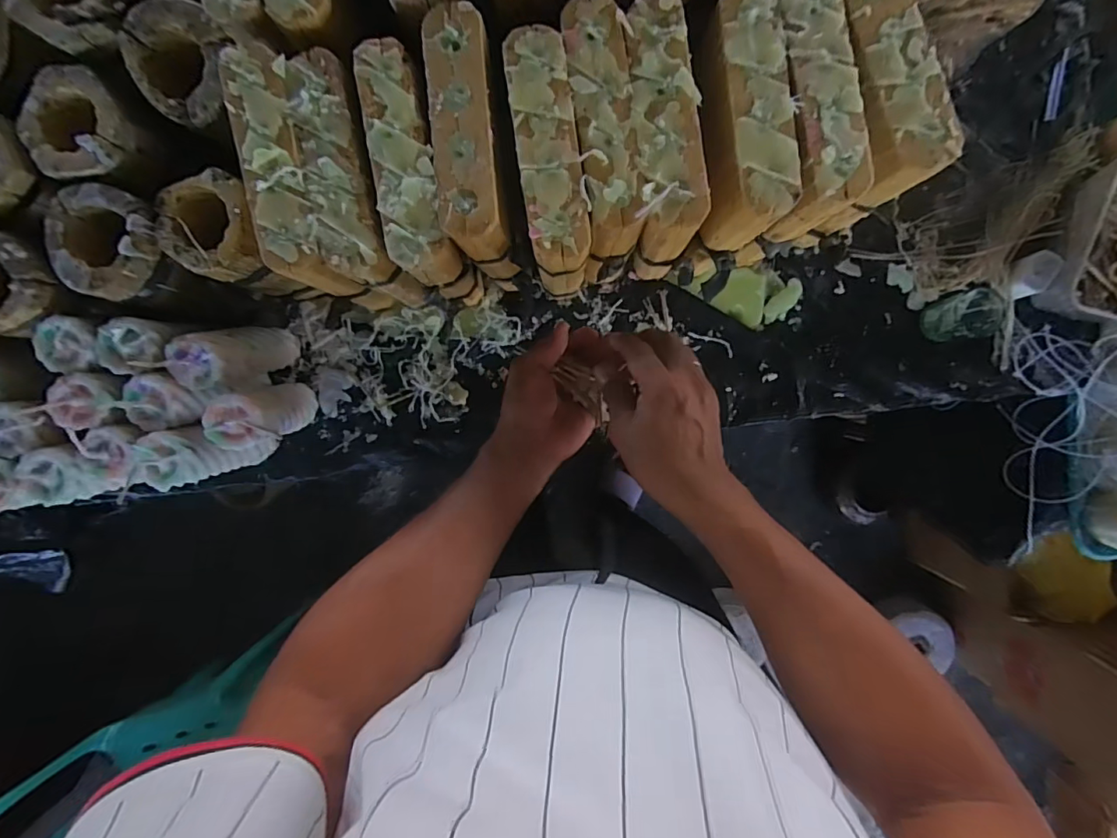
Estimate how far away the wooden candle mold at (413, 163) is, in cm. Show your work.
Edge pixels: (369, 39), (434, 287)
Actual size ≈ 20.2 cm
Size in pixels = √((434 − 369)² + (287 − 39)²) = 256 px
Focal length ≈ 510 px
Distance = focal length × actual size ÷ size in pixels = 510 × 20.2 ÷ 256 = 40.2 cm
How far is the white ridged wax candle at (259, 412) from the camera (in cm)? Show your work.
Edge pixels: (203, 429), (316, 398)
Actual size ≈ 12.3 cm
Size in pixels = √((316 − 203)² + (429 − 398)²) = 117 px
Distance = focal length × actual size ÷ size in pixels = 510 × 12.3 ÷ 117 = 53.6 cm
